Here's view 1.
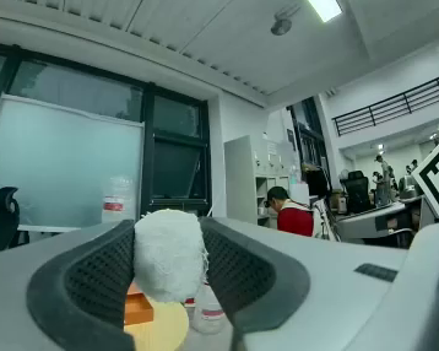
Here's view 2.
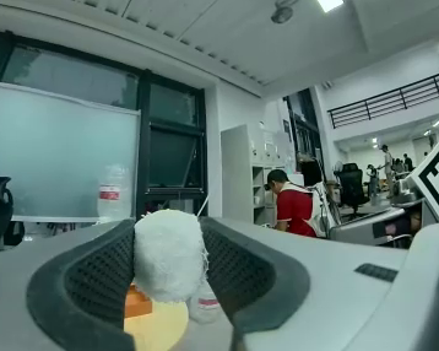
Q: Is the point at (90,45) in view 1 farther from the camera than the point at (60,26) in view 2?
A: Yes
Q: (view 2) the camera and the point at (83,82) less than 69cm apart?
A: No
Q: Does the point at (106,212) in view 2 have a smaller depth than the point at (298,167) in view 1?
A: Yes
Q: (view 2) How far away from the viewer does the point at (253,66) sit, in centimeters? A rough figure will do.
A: 258
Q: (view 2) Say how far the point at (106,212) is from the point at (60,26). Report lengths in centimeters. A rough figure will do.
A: 173
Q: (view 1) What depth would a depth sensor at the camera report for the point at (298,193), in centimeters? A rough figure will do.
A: 284
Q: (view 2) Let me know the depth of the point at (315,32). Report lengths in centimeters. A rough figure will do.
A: 187
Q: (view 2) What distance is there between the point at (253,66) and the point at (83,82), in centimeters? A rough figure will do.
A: 239
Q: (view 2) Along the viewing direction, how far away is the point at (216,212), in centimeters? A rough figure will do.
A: 235
